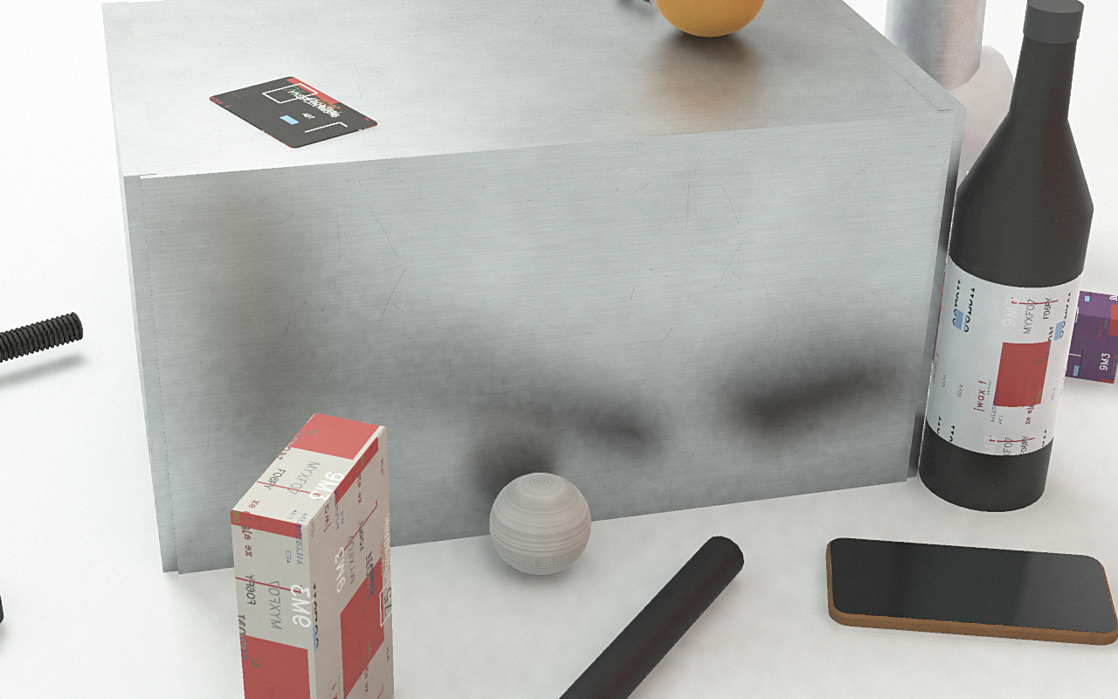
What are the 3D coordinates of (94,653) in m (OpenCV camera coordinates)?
(-0.243, 0.159, 0.988)

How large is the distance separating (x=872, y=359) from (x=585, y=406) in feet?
0.56

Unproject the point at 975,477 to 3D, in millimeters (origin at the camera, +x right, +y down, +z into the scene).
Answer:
(245, 75, 1111)

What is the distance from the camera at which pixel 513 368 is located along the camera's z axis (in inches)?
40.87

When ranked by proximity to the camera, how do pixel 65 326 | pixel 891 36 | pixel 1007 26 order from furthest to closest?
pixel 1007 26 > pixel 891 36 > pixel 65 326

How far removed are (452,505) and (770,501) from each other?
0.637 ft

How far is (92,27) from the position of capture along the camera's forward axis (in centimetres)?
180.8

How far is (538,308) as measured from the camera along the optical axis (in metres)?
1.02

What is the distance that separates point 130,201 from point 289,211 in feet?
0.26

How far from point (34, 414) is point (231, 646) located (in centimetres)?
27.9

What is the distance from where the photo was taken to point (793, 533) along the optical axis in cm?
109.6

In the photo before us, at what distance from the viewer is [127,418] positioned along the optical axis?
1.19m

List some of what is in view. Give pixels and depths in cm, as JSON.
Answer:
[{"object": "bottle", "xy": [1011, 287], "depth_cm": 104.7}, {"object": "phone", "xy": [969, 591], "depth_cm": 103.7}]

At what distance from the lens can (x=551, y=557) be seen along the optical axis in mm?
1027

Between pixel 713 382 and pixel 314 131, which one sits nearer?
pixel 314 131

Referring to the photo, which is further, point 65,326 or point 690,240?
point 65,326

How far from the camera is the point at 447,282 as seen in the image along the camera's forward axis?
3.287 feet

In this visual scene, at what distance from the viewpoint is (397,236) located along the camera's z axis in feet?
3.22
